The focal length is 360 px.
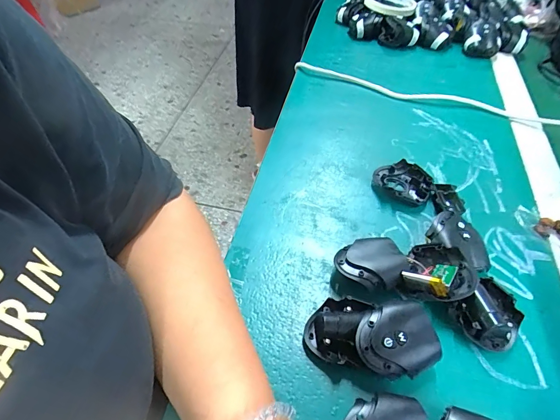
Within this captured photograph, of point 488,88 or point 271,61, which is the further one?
point 271,61

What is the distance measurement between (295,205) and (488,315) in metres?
0.194

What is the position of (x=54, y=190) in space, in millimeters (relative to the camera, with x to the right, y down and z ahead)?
(-117, -10, 183)

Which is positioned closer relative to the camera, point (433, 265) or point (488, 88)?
point (433, 265)

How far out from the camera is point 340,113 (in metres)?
0.491

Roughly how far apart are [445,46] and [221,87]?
56.34 inches

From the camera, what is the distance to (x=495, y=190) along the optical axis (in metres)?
0.394

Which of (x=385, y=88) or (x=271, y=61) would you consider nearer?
(x=385, y=88)

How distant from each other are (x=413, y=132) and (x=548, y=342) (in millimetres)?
272

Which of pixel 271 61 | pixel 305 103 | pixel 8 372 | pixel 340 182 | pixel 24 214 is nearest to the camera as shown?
pixel 8 372

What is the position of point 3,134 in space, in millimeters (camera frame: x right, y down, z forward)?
(-124, -34, 157)

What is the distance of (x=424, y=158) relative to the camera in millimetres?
425

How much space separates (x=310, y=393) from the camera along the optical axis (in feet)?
0.846

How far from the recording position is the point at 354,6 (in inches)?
25.99

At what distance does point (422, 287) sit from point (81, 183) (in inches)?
9.91

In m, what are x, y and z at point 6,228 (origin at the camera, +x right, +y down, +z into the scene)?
(-0.120, 0.008, 0.154)

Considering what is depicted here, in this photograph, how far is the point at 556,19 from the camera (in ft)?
2.134

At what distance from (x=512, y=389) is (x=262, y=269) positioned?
0.694ft

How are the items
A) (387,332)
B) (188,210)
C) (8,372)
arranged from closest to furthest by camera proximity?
(8,372) < (387,332) < (188,210)

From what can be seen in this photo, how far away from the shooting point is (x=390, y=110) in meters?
0.500

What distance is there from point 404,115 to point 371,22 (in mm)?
265

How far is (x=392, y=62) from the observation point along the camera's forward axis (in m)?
0.584

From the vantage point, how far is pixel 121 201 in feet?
0.762
